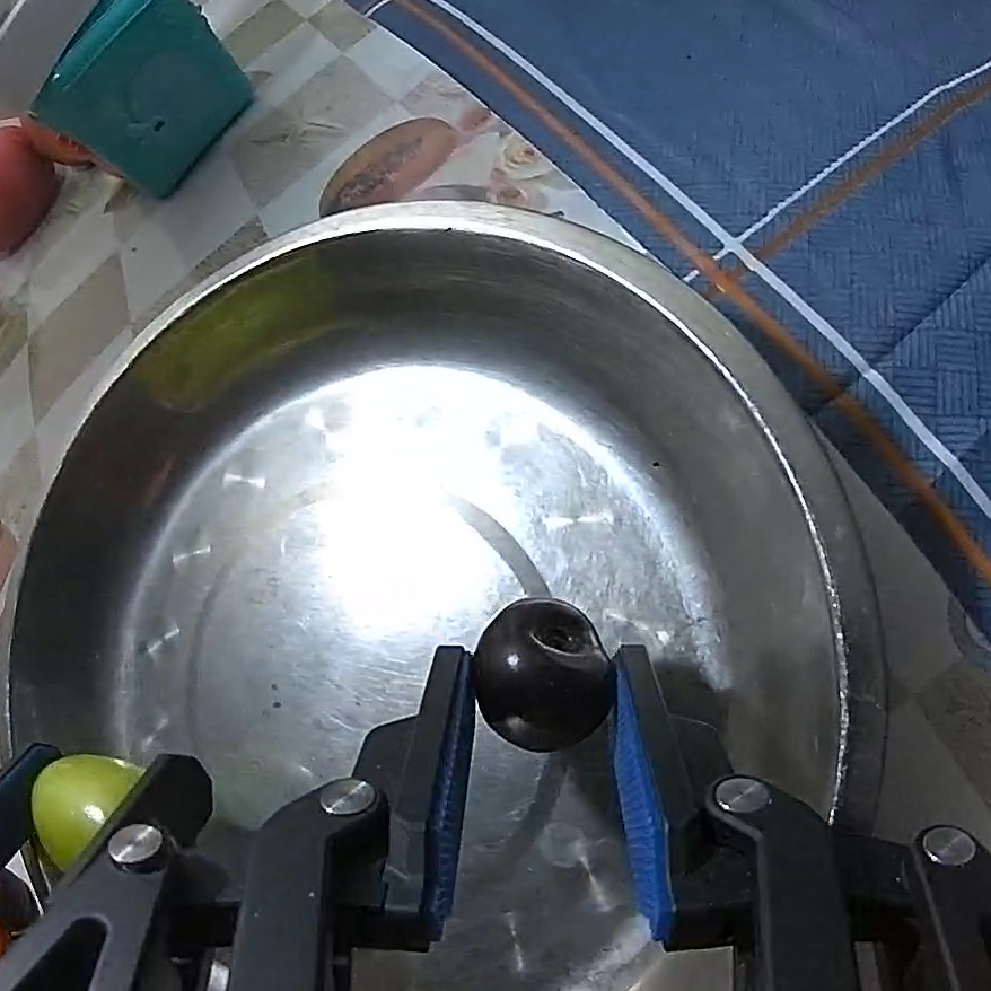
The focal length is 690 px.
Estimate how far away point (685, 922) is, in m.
0.06
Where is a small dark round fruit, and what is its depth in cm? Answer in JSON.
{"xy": [544, 674], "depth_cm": 10.9}
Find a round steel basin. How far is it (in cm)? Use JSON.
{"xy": [264, 347], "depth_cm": 18.5}
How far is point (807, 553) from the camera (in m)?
0.11
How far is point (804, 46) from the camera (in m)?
0.18
